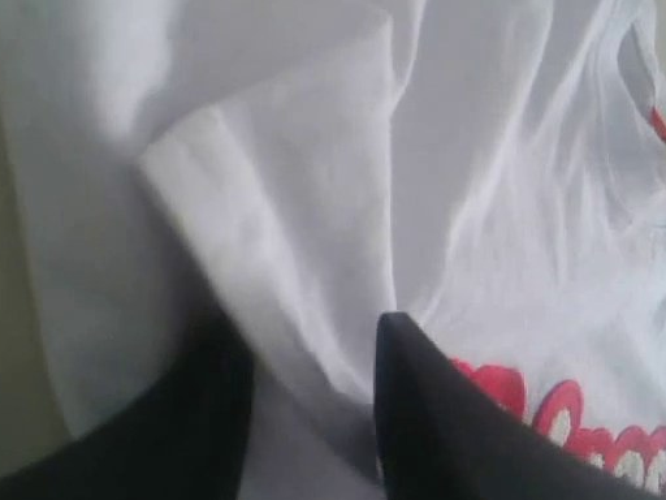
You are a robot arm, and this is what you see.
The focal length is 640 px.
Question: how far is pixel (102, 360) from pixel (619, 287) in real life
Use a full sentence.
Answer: The straight-line distance between pixel (619, 287) and pixel (102, 360) is 0.217 meters.

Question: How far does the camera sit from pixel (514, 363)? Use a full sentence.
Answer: The camera sees pixel (514, 363) at a depth of 0.215 meters.

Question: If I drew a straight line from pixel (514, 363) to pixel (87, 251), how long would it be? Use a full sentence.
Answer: The actual distance between pixel (514, 363) and pixel (87, 251) is close to 0.152 meters.

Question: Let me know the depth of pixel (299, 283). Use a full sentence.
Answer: The range from the camera to pixel (299, 283) is 0.127 meters.

